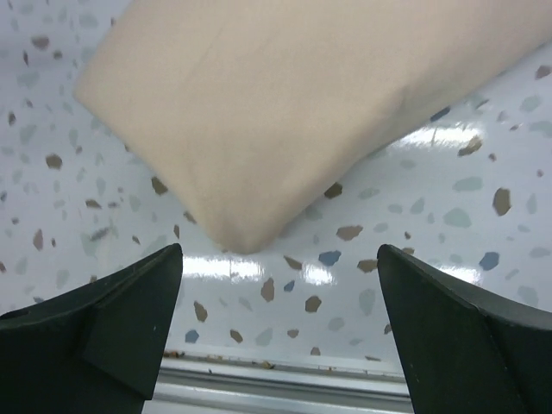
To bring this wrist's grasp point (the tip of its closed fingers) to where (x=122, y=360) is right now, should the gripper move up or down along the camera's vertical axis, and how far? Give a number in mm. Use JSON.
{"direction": "down", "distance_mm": 23}

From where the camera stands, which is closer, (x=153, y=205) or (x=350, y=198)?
(x=350, y=198)

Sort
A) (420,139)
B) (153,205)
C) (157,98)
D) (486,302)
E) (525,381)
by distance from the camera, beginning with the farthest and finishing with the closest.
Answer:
(153,205) > (420,139) > (157,98) > (486,302) > (525,381)

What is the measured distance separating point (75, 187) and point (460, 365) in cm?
34.8

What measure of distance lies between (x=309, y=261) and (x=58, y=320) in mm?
226

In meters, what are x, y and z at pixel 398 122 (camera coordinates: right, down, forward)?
(0.074, -0.057, 0.217)

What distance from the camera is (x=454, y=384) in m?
0.08

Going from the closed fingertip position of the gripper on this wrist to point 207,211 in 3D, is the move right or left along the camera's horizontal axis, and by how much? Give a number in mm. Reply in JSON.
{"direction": "left", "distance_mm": 46}

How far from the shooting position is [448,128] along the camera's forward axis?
0.843 ft

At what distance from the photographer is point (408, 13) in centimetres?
19.0

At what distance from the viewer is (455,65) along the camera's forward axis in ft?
0.64

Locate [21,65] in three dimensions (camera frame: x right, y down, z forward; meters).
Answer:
(-0.256, -0.144, 0.328)

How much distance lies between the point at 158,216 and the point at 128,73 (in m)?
0.13

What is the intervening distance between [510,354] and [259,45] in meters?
0.21

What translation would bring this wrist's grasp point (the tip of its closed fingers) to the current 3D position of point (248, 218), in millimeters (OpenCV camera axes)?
(-20, -14, 68)

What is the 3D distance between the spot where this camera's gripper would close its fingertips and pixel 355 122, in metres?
0.10

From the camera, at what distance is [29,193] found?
33.4 centimetres

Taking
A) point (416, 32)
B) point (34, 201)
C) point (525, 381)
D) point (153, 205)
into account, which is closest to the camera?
point (525, 381)

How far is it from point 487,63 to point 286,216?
0.15 meters

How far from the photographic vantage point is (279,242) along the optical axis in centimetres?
28.7

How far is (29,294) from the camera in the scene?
0.34m

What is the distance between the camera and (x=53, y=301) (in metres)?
0.09

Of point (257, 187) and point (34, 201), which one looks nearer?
point (257, 187)

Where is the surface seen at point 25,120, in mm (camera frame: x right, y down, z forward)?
(-254, -91, 331)

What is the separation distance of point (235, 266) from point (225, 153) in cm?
11.8

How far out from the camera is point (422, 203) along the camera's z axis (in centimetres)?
26.4
